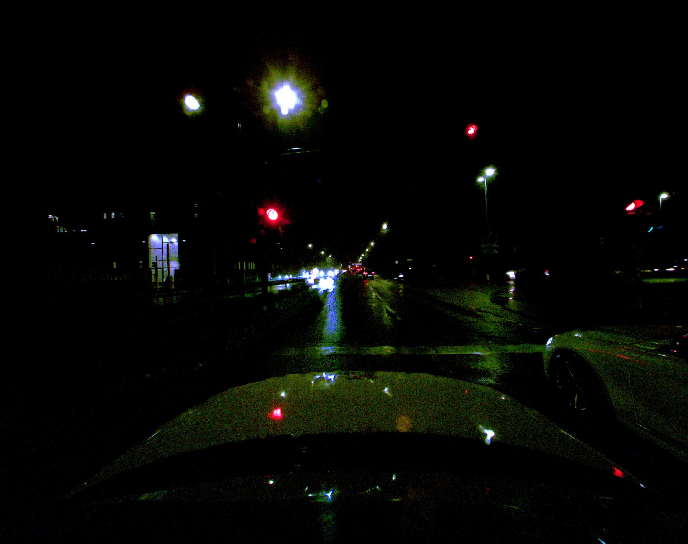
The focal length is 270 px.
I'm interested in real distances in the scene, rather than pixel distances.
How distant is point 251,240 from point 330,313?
58968mm

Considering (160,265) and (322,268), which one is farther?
(322,268)

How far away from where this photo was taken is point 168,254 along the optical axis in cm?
2906

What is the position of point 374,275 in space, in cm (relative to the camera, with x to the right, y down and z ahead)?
(475, 58, 4113)

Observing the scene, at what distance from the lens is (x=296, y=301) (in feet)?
37.9

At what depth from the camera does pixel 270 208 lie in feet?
29.1

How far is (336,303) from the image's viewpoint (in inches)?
488

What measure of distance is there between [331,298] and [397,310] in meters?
5.35

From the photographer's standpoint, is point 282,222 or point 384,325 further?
point 282,222

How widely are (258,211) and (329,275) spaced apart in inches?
1328

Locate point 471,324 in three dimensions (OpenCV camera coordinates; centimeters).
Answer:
(352, 142, 731)

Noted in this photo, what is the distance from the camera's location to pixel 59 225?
301 centimetres

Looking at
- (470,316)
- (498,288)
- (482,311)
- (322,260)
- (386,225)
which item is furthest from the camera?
(386,225)

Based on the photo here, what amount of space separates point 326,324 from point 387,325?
1.77 metres

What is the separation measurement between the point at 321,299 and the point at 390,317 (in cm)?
586

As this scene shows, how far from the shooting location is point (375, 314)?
9.19 meters

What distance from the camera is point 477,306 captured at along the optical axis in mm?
10595

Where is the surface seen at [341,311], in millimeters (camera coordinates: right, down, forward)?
(-89, 1460, 10113)

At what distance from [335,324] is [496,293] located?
11529 millimetres

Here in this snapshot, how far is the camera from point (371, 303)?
40.9ft

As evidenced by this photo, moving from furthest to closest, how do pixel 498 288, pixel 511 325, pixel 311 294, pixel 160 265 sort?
pixel 160 265
pixel 498 288
pixel 311 294
pixel 511 325

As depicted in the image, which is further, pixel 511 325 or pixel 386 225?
pixel 386 225

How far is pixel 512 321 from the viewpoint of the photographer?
7.41 m
